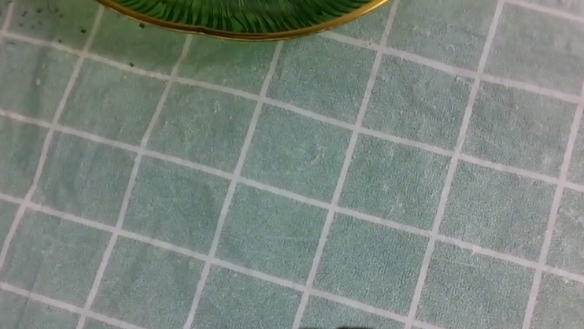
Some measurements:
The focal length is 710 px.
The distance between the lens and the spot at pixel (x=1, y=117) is 0.37 m.
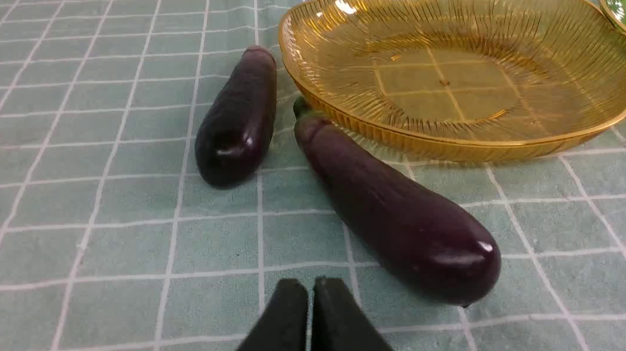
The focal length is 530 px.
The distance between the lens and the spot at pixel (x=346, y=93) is 0.40 m.
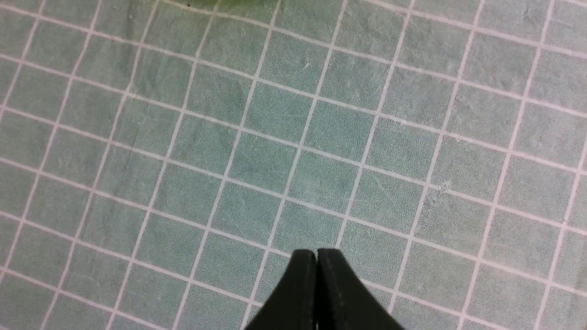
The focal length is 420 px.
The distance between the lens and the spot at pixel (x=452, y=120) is 0.30 m.
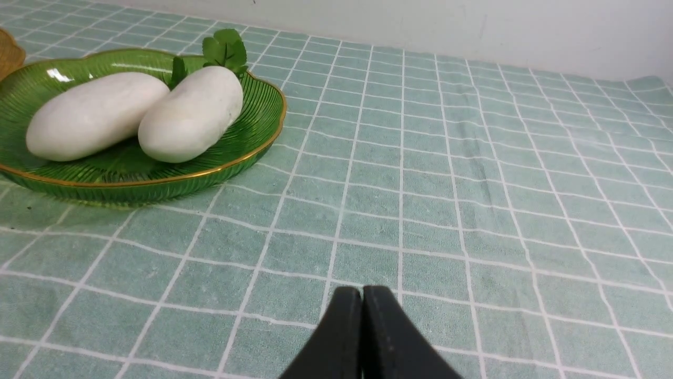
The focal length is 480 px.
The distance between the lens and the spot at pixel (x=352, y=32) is 0.72 m.
